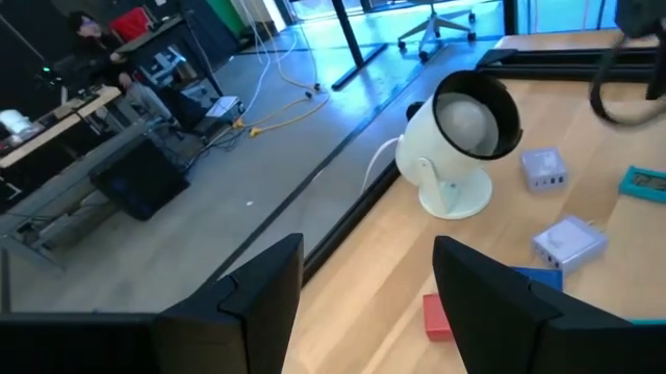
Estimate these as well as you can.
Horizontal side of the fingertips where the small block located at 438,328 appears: right
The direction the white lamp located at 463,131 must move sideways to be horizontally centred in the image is left.
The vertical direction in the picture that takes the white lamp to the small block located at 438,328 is down.
